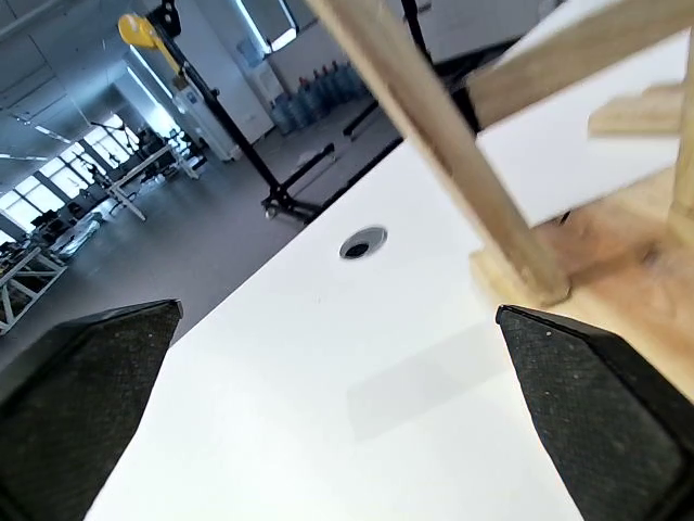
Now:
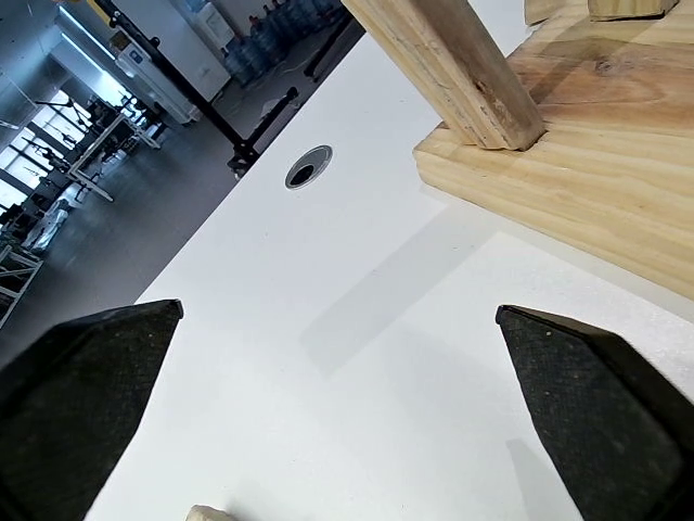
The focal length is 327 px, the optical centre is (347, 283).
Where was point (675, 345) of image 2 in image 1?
out of view
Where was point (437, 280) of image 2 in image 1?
[492, 385]
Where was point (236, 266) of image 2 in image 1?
[287, 326]
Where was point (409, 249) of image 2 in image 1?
[463, 347]
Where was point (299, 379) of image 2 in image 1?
[351, 458]
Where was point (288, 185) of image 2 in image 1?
[342, 256]
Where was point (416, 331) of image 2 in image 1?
[472, 433]
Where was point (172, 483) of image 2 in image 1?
out of view
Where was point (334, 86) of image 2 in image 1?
[389, 171]
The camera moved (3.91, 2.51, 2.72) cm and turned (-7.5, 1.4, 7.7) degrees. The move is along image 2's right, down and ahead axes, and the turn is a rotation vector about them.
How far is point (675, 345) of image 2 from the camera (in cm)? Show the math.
Same point in image 1: out of view, so can't triangulate
Estimated depth ≈ 11.2 cm
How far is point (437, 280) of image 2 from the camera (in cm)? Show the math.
Same point in image 1: (492, 385)
Lens distortion: small
Corrected for the turn = (492, 385) rotated by (7.5, -1.4, -7.7) degrees = (488, 320)
Parallax in x = 488 - 437 = 51 px
Pixels from centre = 488 - 347 = 141 px
Depth = (focal length × move right - pixels from centre × move ahead) / parallax = (327 × 3.91 - 141 × 2.72) / 51 = (1278.57 - 383.52) / 51 = 895.05 / 51 = 17.6 cm
